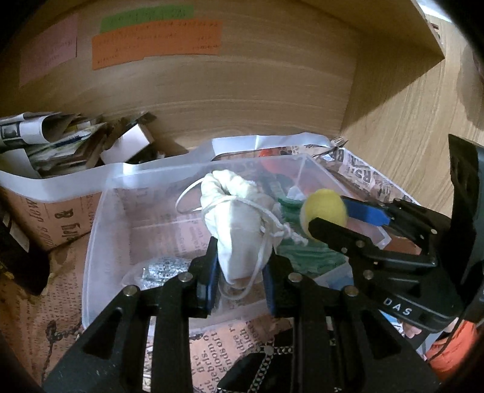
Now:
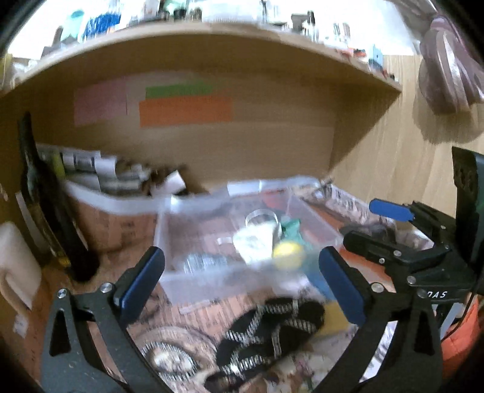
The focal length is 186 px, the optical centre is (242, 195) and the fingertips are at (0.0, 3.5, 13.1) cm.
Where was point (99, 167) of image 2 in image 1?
[24, 134]
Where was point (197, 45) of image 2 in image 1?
out of view
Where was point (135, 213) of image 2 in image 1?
[69, 197]
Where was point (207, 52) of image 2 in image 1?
out of view
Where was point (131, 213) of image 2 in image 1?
[63, 198]
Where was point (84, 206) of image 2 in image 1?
[11, 195]
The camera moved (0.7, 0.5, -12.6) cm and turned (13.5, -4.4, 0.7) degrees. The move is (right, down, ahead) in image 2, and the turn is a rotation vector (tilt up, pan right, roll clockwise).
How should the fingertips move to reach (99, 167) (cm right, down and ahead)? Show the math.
In image 1: (24, 134)
Lens distortion: too large to triangulate
Depth ≈ 23.6 cm
Right of the camera ≈ -23.5 cm
Down from the camera ≈ -4.6 cm
From the fingertips = (right, down, depth) − fingertips = (-23.5, -4.6, 23.6) − (0.0, 3.5, 13.1) = (-23.5, -8.1, 10.5) cm
Between the fingers? no
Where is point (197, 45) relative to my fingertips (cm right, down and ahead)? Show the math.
In image 1: out of view, so can't triangulate
Depth ≈ 17.8 cm
Right of the camera ≈ -5.9 cm
Down from the camera ≈ -19.6 cm
From the fingertips = (right, down, depth) − fingertips = (-5.9, -19.6, 17.8) − (0.0, 3.5, 13.1) = (-5.9, -23.1, 4.7) cm
Between the fingers? no
